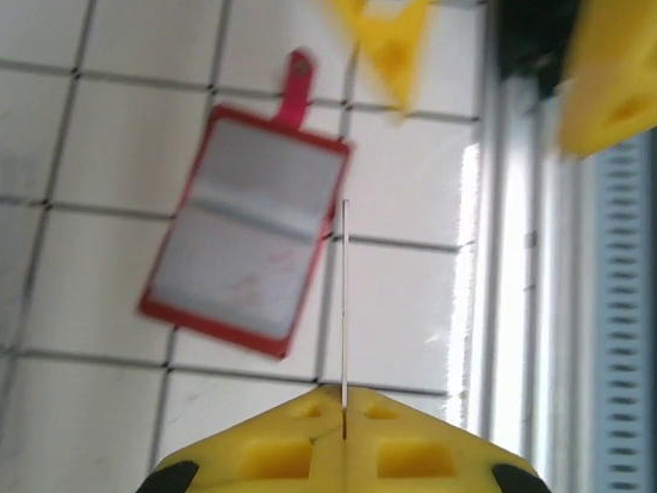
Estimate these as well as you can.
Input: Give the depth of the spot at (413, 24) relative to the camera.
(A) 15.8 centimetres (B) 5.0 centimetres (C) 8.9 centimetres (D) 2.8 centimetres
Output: (C)
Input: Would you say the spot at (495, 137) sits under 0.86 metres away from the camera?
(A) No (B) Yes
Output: (B)
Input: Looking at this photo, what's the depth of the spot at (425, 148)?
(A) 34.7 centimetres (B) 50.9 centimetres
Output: (A)
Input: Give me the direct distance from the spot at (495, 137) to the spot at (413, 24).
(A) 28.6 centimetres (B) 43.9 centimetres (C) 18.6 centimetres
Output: (A)
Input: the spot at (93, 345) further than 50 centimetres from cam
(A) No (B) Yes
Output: (A)
